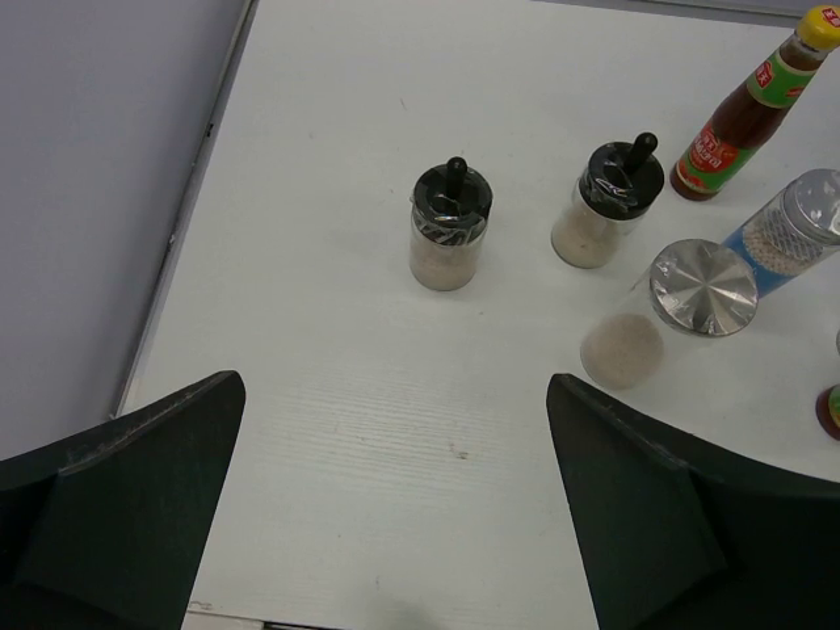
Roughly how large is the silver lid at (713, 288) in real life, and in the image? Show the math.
True span ≈ 6.9 cm
Edges: (650, 288), (756, 288)
Span in the image = 756 − 650 = 106 px
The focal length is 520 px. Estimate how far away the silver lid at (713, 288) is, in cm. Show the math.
Distance from the camera = focal length × true span ÷ span in the image = 520 × 6.9 ÷ 106 = 33.8 cm
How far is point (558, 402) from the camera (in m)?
0.141
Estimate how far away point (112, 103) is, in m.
0.440
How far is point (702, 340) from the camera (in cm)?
31.7
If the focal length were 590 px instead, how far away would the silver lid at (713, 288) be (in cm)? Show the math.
Distance from the camera = focal length × true span ÷ span in the image = 590 × 6.9 ÷ 106 = 38.4 cm
